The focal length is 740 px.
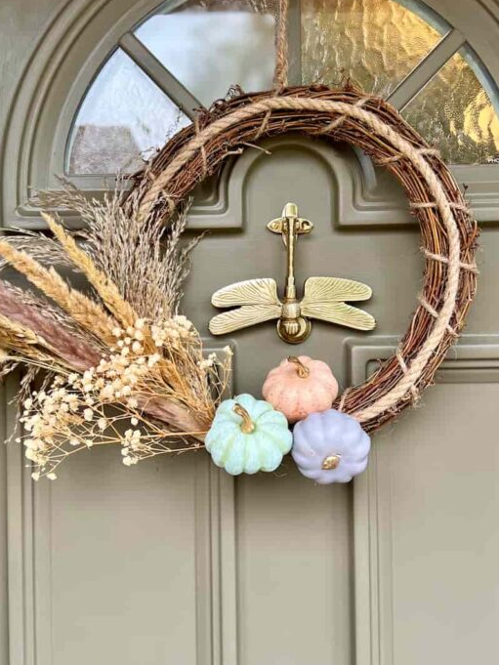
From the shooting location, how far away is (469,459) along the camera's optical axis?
0.87 meters

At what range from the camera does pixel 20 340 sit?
0.75m

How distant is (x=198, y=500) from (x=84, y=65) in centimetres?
52

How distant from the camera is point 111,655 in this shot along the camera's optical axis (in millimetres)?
857

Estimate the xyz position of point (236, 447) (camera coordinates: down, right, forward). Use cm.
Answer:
(11, -1, 72)

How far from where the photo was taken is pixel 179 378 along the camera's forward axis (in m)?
0.75

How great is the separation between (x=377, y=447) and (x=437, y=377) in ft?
0.35

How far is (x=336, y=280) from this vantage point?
0.85 meters

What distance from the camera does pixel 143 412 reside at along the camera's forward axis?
780mm

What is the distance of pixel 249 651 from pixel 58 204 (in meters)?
0.56

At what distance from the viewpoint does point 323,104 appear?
78 cm

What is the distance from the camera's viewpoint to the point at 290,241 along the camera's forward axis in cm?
84

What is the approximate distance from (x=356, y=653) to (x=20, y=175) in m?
0.67

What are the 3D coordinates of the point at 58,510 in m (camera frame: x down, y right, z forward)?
(0.21, -0.22, 0.85)

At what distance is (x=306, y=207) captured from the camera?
0.86m

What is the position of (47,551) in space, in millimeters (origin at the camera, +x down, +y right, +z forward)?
(254, -234, 849)

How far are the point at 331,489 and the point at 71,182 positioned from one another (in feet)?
1.53

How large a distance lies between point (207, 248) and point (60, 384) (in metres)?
0.23
